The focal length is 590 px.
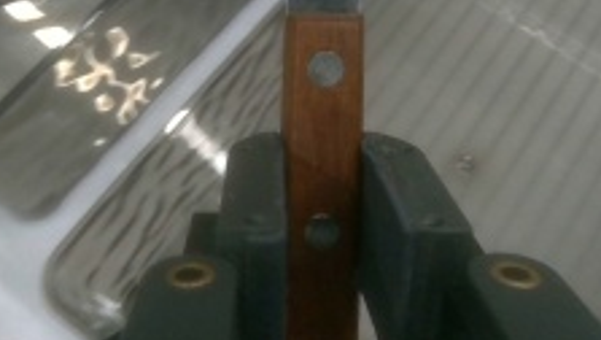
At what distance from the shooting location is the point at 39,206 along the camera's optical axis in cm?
21.3

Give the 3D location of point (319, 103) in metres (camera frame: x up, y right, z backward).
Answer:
(0.009, 0.003, -0.084)

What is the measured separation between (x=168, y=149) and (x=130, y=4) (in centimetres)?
5.0

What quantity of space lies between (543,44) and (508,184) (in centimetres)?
6.9

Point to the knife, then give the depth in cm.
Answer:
[324,60], 8.3 cm

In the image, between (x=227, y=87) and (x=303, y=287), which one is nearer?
(x=303, y=287)

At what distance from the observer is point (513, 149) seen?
24.5 centimetres

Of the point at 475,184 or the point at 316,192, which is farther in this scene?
the point at 475,184

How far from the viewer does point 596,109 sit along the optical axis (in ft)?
0.833

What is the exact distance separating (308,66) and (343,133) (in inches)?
0.43

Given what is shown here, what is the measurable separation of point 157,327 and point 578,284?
21.2 cm

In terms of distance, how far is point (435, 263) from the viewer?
70mm

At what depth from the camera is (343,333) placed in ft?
0.287

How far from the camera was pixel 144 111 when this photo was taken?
0.237 meters

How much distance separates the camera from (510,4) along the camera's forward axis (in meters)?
0.267

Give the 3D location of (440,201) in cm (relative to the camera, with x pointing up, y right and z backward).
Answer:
(-0.4, 1.8, -7.5)

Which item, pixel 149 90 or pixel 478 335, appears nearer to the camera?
pixel 478 335

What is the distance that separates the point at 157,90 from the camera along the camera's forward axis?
23.3 centimetres
